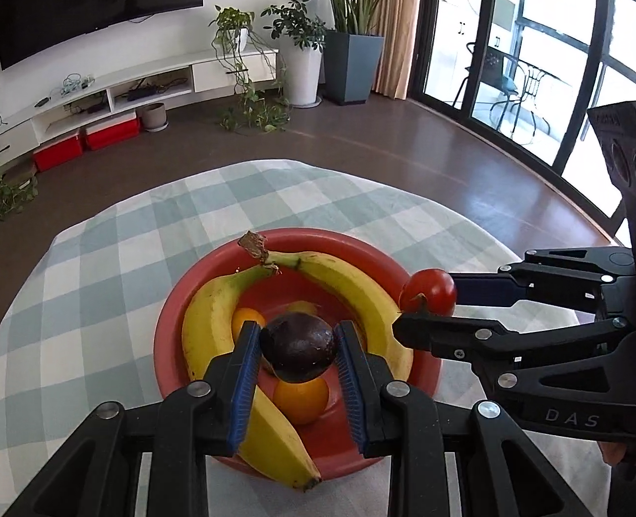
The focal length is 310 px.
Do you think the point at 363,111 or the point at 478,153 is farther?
the point at 363,111

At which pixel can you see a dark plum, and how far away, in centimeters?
(299,350), 10.2 centimeters

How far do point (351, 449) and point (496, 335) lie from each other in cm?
10.3

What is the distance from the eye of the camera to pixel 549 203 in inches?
56.61

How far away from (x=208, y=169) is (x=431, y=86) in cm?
205.7

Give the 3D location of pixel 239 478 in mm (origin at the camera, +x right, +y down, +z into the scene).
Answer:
(-53, 157, 171)

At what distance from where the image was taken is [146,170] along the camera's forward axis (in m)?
1.275

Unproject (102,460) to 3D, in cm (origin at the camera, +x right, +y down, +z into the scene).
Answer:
(-4.5, 4.4, 4.2)

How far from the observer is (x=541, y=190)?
152.4 cm

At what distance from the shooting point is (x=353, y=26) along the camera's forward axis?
157.2 cm

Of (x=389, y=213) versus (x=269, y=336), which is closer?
(x=269, y=336)

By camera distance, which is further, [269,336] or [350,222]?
[350,222]

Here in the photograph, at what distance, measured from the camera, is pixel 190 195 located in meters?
0.385

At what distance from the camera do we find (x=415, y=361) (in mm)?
195

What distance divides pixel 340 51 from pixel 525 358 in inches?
83.72

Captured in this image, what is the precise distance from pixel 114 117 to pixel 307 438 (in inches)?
76.75

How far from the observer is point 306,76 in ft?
5.652

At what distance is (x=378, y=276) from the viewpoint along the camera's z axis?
0.247 metres
